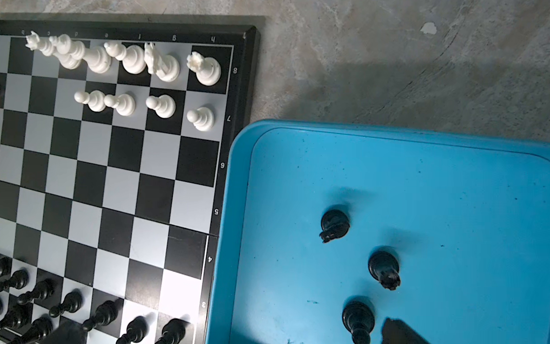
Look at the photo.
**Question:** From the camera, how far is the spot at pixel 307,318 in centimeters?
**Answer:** 22.1 centimetres from the camera.

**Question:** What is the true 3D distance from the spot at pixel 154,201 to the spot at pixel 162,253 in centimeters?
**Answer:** It comes to 3.8 centimetres.

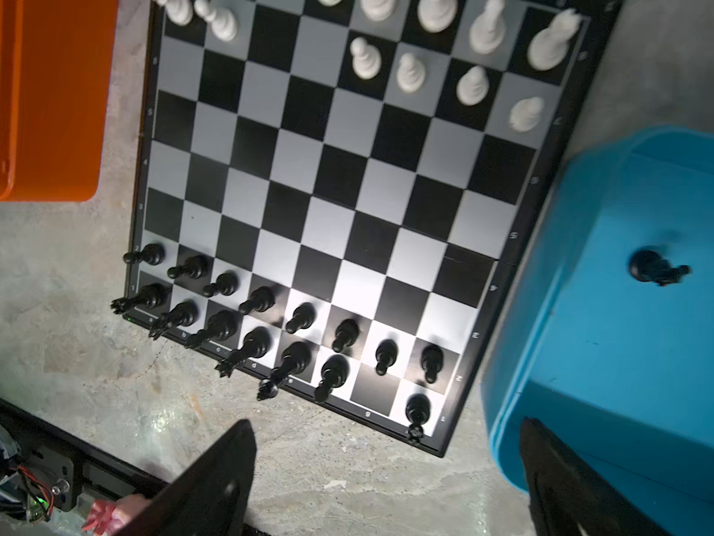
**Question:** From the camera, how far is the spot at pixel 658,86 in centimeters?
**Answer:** 15.4 centimetres from the camera.

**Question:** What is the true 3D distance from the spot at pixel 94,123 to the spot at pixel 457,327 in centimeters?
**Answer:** It comes to 31.0 centimetres.

